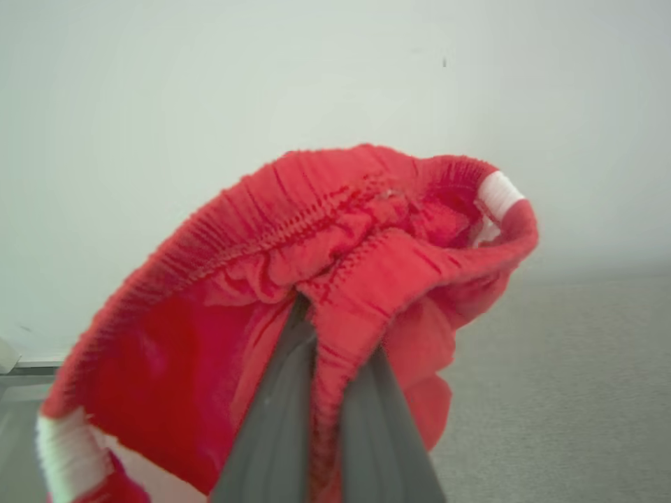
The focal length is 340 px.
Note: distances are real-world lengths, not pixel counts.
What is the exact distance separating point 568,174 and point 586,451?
375 mm

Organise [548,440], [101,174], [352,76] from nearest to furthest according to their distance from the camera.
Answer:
1. [548,440]
2. [352,76]
3. [101,174]

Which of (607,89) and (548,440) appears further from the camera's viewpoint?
(607,89)

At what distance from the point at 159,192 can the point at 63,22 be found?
225 millimetres

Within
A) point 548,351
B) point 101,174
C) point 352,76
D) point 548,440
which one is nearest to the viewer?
point 548,440

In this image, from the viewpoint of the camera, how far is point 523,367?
34.3 cm

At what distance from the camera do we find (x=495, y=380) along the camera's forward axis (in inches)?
13.15

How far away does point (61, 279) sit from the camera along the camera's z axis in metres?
0.610

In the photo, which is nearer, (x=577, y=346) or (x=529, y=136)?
(x=577, y=346)

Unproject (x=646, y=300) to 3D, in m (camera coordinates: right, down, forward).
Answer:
(0.377, 0.059, 0.407)

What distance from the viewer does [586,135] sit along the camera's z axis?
46.2cm

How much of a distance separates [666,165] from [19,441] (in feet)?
4.450

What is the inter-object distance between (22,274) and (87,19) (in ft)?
1.611

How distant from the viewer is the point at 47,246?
0.563 meters

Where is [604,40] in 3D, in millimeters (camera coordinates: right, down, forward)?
(311, -245, 396)

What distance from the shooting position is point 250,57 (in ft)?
1.328

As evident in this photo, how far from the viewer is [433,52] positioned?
404mm

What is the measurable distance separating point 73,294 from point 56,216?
185mm

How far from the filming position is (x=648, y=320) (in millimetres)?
379

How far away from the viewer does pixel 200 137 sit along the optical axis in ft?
1.501

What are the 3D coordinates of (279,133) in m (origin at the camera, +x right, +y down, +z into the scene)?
(-0.073, -0.158, 0.457)

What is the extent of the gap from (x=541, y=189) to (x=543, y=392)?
311mm

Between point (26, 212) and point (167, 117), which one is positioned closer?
point (167, 117)
